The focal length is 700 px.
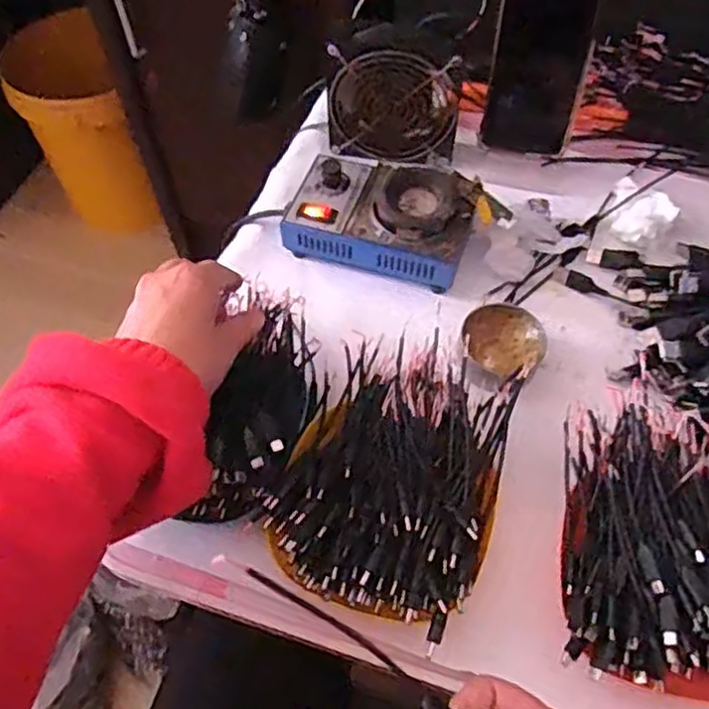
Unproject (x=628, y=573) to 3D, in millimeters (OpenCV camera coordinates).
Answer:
(157, 126, 404)

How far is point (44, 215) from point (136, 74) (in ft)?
1.943

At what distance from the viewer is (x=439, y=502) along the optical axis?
429 millimetres

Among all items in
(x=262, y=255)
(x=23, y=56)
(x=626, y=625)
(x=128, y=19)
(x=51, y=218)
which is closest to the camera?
(x=626, y=625)

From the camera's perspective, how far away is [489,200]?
22.54 inches

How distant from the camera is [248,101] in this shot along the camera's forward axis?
80.6cm

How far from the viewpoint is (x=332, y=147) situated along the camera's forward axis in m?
0.674

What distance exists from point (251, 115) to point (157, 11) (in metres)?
0.178

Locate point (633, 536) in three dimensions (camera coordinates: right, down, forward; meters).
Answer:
(0.164, 0.107, 0.413)

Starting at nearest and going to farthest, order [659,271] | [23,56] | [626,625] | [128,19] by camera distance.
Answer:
[626,625] < [659,271] < [128,19] < [23,56]

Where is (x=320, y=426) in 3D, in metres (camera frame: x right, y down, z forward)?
(-0.023, 0.049, 0.479)

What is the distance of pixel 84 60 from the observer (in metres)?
1.212

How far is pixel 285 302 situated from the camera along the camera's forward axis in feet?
1.673

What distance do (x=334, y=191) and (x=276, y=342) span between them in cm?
16.4

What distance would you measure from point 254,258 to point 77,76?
83.5 cm

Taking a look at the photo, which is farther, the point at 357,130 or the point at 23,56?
the point at 23,56

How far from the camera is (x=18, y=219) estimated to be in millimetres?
1385

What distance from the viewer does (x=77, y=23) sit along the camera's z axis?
1.172 meters

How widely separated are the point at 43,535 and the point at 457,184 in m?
0.421

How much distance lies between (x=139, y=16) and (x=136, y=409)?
690mm

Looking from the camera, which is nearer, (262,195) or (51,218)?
(262,195)

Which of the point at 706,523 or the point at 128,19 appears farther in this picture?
the point at 128,19

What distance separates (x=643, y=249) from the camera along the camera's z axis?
23.55 inches
